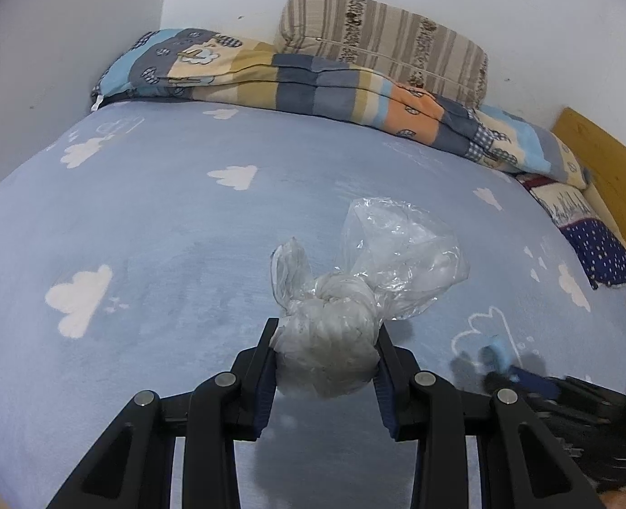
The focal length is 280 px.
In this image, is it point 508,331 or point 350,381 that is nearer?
point 350,381

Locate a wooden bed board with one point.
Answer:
(621, 187)

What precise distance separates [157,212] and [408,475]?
40.9 cm

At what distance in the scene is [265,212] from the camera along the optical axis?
14.56 inches

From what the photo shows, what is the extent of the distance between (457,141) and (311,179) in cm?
54.6

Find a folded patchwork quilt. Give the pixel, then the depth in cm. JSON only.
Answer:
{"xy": [327, 82], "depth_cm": 65.0}

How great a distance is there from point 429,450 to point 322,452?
17.2 centimetres

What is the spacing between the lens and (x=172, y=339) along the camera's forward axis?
22.2 cm

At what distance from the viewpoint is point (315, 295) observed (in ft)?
0.371

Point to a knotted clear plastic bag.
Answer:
(327, 342)

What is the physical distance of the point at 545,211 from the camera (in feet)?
2.187

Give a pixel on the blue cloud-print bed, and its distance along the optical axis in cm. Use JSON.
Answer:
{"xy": [168, 232], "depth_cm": 31.0}

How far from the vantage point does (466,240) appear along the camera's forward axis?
0.425 meters

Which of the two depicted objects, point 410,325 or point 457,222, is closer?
point 410,325

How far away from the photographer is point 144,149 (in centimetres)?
44.1

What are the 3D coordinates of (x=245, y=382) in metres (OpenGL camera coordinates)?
(-0.021, -0.040, -0.079)

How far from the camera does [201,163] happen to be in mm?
433

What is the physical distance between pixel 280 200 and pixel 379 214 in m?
0.271

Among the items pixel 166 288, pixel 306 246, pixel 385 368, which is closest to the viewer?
pixel 385 368

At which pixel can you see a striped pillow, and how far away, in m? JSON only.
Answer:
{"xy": [385, 37], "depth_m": 0.704}

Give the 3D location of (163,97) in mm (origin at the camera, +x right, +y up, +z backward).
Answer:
(-457, 469, -655)

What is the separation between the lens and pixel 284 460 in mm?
170
